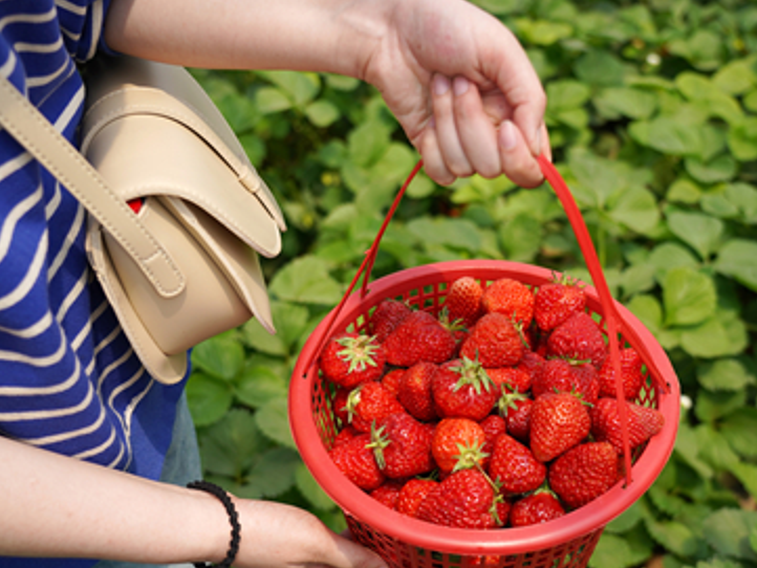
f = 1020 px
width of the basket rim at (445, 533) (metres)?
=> ~0.219 metres
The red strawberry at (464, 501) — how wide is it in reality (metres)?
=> ~0.034 metres
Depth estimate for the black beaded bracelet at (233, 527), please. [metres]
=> ~0.575 metres
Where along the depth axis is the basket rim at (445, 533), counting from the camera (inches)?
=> ~22.2 inches
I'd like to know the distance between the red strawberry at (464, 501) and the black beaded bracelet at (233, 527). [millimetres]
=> ~134 millimetres
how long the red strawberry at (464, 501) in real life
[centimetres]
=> ~4.9 centimetres
